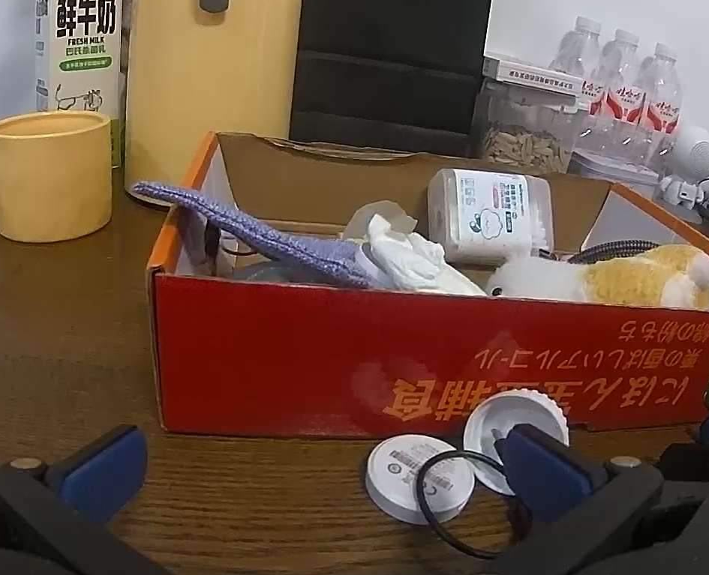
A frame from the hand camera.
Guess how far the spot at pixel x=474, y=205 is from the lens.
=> 377mm.
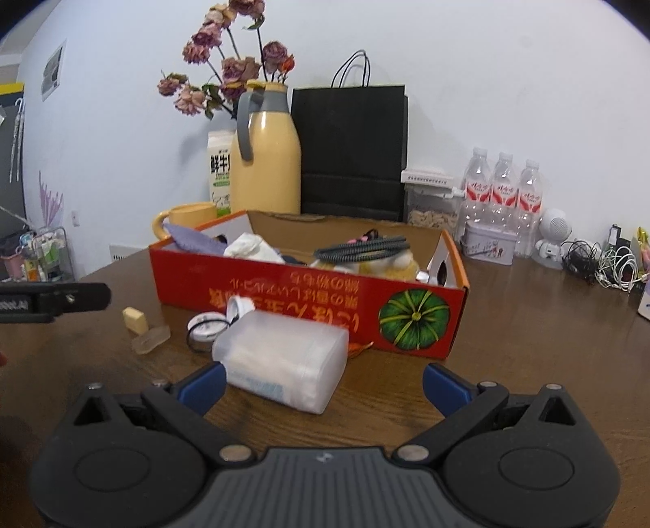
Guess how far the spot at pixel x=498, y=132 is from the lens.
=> 531mm.
